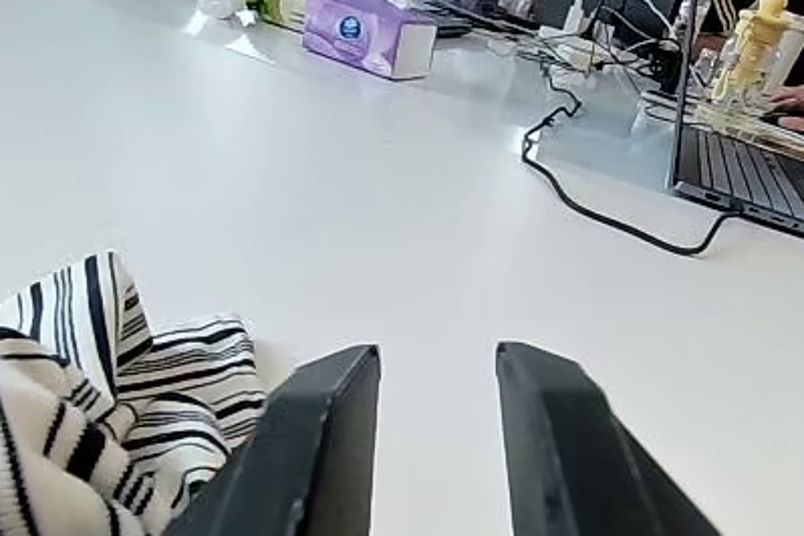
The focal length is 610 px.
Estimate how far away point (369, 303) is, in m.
0.289
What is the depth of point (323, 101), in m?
0.553
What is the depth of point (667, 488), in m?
0.065
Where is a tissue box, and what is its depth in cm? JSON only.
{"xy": [365, 33], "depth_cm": 69.9}
